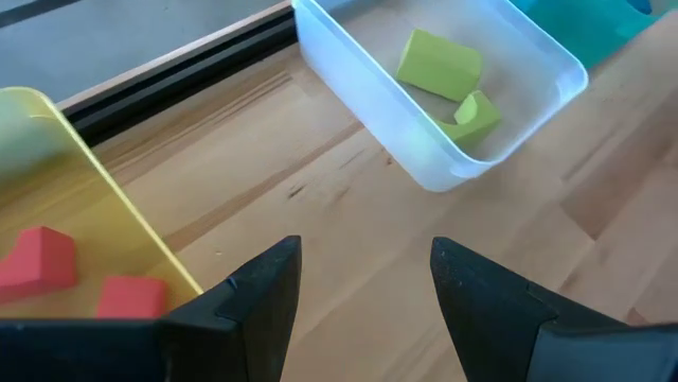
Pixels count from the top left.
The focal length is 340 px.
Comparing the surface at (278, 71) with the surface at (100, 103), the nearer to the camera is the surface at (100, 103).
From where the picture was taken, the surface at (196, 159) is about 24 cm away.
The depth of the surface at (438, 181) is 23 cm.
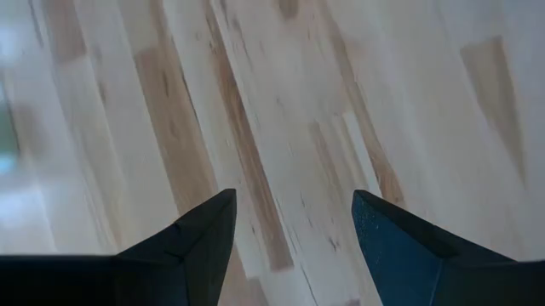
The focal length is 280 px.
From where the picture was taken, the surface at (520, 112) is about 21 cm away.
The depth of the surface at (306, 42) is 24 cm.
